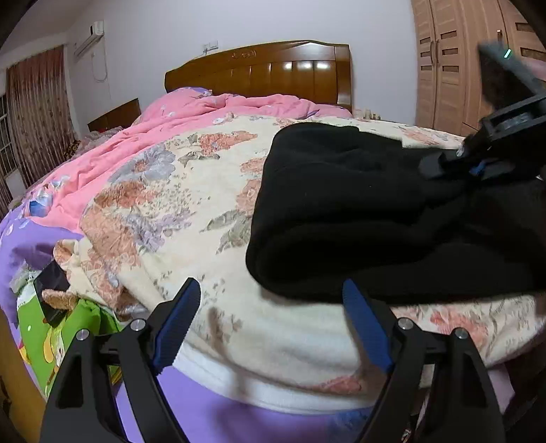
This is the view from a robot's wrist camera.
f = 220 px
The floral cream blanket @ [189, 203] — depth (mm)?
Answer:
235
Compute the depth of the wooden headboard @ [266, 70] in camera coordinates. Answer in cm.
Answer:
149.2
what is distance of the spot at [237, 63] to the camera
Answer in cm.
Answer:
152.2
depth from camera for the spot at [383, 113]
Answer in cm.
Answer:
155.4
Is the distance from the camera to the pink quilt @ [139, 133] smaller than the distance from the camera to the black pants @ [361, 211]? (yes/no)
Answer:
no
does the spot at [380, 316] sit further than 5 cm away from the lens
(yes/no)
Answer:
yes
